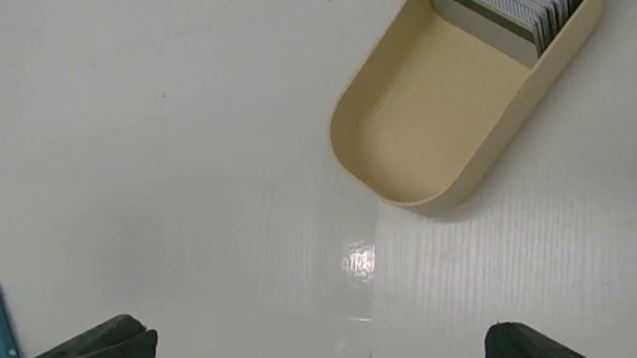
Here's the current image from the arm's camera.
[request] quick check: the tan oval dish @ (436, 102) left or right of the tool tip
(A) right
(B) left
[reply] A
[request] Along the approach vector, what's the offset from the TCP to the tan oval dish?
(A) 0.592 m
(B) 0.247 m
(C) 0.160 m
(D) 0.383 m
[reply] B
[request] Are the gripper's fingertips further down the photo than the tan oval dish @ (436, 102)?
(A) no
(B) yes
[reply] B
